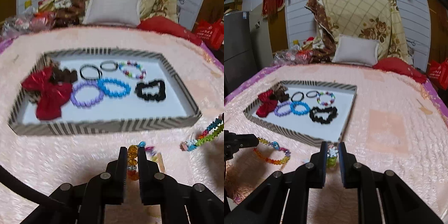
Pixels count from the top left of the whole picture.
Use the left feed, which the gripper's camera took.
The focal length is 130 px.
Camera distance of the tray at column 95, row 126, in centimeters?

That's 18 centimeters.

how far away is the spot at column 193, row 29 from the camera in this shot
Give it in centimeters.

It's 98 centimeters away.

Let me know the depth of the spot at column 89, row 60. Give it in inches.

Depth: 13 inches.

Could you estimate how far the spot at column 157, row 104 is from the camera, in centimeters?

Roughly 25 centimeters.

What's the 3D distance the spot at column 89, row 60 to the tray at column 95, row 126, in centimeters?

Somewhere around 22 centimeters.

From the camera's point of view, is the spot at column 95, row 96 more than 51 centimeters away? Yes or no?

No

